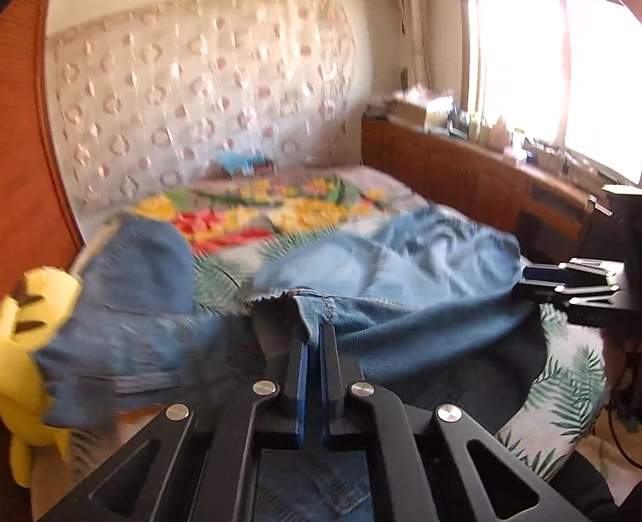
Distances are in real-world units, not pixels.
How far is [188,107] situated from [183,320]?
73.82 inches

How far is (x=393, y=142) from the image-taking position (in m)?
1.877

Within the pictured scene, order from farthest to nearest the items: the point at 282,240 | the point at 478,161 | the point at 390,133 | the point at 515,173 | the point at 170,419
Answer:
the point at 390,133 > the point at 478,161 > the point at 515,173 > the point at 282,240 > the point at 170,419

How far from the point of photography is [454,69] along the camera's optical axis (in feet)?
5.027

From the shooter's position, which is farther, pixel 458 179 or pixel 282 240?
pixel 458 179

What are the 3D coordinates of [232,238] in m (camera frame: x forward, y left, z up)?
(0.958, 0.312, 0.078)

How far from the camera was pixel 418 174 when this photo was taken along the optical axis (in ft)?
5.785

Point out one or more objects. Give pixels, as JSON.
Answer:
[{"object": "yellow plush toy", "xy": [17, 347]}]

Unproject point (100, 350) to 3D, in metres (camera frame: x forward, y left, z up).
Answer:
(0.182, 0.193, -0.077)

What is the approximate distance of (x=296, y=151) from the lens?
80.18 inches

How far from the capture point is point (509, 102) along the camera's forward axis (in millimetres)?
1321

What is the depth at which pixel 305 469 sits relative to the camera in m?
0.143

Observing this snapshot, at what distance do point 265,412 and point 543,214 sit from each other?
1.498 metres

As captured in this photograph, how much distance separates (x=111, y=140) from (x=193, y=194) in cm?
94.5

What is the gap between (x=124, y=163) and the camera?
1505 mm

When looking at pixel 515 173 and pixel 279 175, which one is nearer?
pixel 515 173

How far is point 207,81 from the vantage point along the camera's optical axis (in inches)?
59.39

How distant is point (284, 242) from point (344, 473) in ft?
1.157
